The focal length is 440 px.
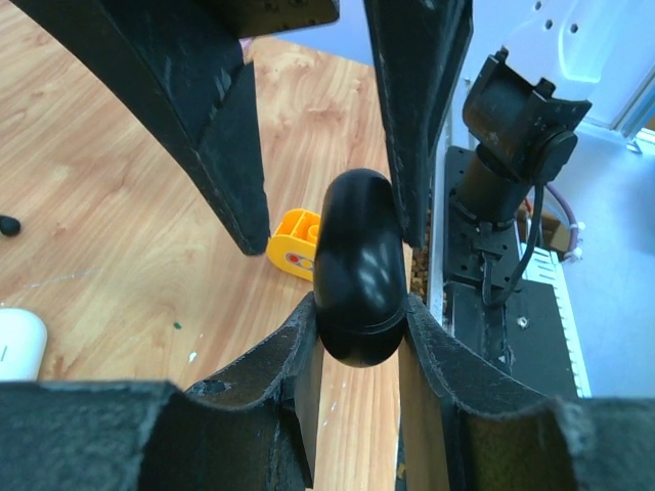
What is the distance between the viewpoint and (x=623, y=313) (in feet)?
1.233

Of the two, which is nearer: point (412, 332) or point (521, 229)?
point (412, 332)

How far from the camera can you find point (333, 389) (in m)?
0.285

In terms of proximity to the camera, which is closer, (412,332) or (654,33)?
(412,332)

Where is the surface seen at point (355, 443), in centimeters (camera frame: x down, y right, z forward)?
(11.9, 1.7, 26.5)

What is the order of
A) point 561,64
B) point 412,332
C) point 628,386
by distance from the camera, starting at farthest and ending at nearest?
point 628,386
point 561,64
point 412,332

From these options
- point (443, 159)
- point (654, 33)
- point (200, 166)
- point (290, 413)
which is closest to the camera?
point (290, 413)

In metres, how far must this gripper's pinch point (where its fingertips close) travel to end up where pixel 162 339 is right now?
0.188

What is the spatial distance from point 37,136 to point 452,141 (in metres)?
0.415

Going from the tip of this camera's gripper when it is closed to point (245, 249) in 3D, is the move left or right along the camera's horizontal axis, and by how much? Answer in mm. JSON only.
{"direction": "left", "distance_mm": 40}

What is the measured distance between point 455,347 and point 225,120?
0.097 m

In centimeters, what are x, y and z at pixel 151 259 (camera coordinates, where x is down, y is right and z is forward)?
(1.0, -12.5, 33.0)

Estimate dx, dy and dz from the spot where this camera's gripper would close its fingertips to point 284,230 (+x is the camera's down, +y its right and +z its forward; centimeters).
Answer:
(-3.0, -4.4, 18.8)

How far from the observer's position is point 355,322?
10.7 centimetres

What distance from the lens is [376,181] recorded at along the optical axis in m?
0.138

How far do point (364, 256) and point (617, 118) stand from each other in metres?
0.696

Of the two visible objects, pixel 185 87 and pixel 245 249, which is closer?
pixel 185 87

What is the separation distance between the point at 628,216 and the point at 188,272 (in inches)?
18.98

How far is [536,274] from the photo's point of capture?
391 mm

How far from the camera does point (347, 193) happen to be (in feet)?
0.437

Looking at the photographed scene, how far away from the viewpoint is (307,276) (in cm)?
33.4

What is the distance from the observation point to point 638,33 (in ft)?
1.788

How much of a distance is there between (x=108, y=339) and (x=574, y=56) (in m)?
0.356

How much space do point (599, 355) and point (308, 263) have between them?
247 mm

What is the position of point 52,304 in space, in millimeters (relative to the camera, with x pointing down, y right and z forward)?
(37, -173, 294)

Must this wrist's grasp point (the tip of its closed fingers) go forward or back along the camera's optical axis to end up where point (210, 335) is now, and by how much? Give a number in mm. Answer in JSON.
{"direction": "forward", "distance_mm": 149}

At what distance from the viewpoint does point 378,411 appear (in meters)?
0.280
